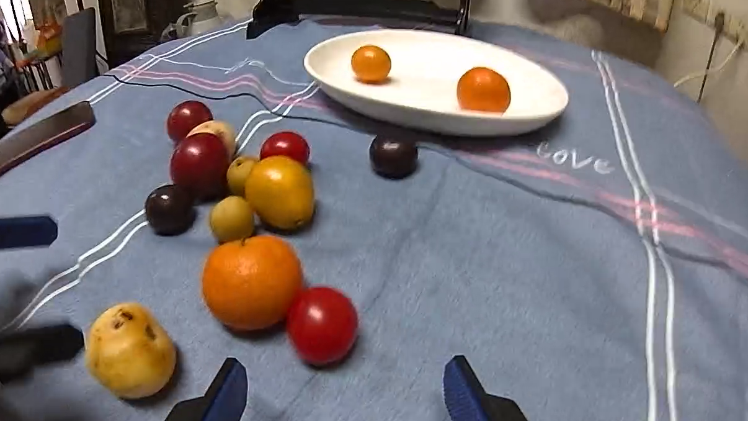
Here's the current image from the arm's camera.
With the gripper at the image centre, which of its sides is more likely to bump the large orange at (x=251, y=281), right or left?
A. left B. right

A.

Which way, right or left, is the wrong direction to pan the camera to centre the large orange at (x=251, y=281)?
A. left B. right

B.

